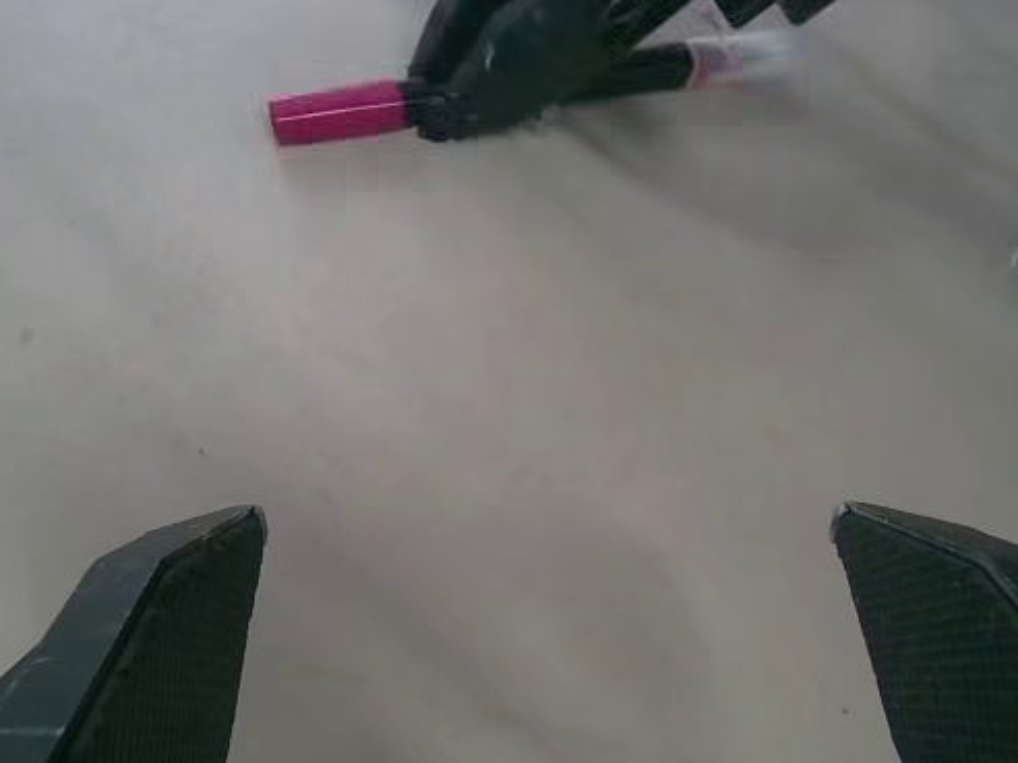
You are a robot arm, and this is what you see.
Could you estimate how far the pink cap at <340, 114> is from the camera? 18.2 cm.
